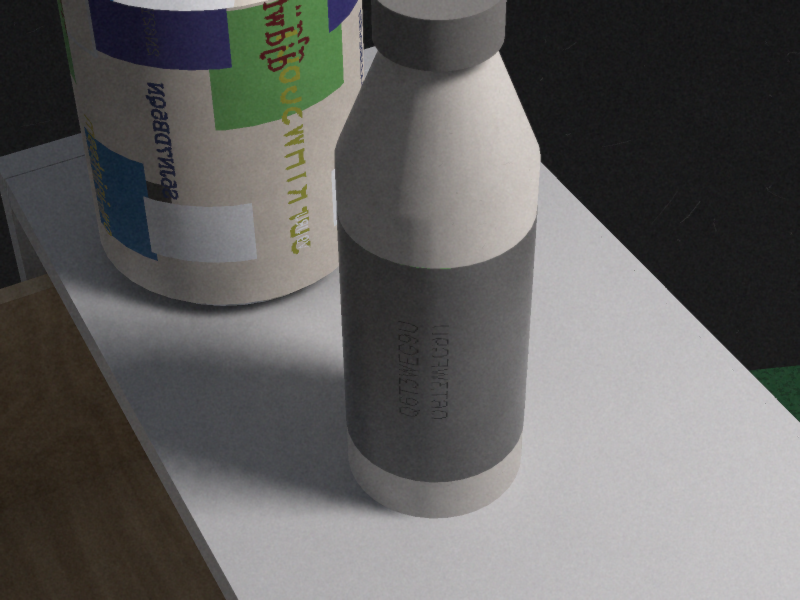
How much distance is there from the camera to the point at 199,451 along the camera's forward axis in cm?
44.2

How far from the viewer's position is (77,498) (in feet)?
2.019

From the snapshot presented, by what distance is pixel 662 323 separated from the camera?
48.0 centimetres

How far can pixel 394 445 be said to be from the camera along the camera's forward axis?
0.406 meters

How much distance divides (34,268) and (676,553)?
27.1 cm

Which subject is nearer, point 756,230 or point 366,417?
point 366,417

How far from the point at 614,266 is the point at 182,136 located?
0.150m

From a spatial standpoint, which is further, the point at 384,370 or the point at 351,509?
the point at 351,509

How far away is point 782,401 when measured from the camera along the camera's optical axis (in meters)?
0.820

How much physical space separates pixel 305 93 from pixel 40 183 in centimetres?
13.9

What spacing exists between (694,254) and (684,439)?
0.543m

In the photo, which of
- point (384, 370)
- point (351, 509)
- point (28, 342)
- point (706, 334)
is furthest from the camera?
point (28, 342)

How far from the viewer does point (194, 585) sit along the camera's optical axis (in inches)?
22.95

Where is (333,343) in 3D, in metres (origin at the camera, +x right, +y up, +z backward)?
(-0.020, -0.013, -0.474)

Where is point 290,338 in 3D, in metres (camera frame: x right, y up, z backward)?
(-0.034, -0.012, -0.476)

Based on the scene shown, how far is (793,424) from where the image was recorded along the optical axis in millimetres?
447

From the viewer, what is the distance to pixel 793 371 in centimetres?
83.6

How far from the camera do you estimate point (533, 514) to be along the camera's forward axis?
1.388 ft

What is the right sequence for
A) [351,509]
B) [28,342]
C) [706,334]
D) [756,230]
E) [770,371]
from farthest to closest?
[756,230] > [770,371] > [28,342] > [706,334] > [351,509]

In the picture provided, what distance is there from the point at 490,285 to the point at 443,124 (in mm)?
46

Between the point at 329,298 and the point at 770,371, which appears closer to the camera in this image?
the point at 329,298

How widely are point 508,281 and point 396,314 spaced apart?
28 millimetres

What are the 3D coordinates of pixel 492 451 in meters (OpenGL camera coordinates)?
(0.025, -0.040, -0.412)
